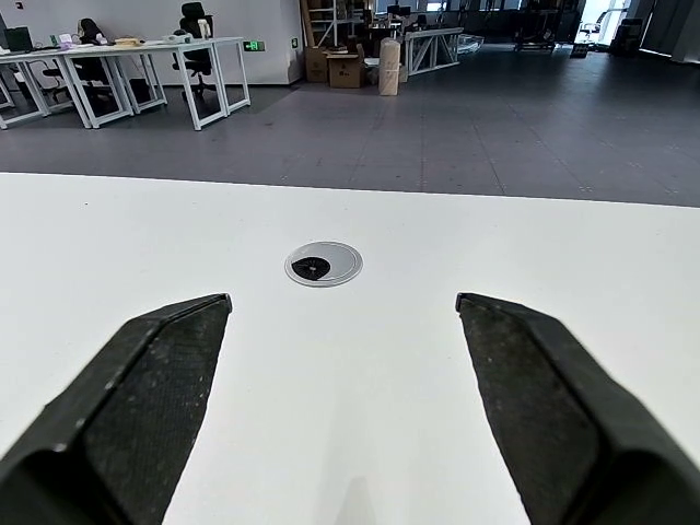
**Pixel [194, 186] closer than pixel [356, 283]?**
No.

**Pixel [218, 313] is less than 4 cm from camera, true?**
No.

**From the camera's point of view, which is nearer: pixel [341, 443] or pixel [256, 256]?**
Pixel [341, 443].

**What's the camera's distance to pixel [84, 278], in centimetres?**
26.1 cm.

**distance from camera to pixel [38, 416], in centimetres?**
5.1 cm.

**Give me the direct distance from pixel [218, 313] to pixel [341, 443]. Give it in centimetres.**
9.4 cm.

